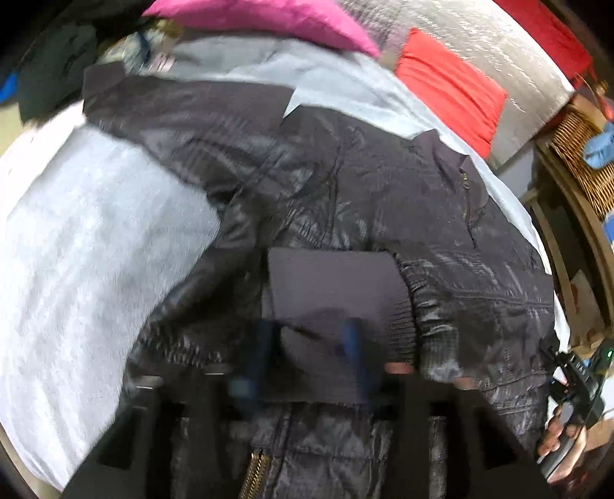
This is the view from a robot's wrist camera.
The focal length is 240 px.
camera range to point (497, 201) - 33.4 centimetres
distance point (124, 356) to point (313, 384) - 11.3 centimetres
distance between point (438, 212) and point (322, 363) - 20.6 centimetres
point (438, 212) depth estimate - 22.8 centimetres
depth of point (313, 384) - 11.6 centimetres
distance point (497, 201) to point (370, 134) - 30.6 centimetres
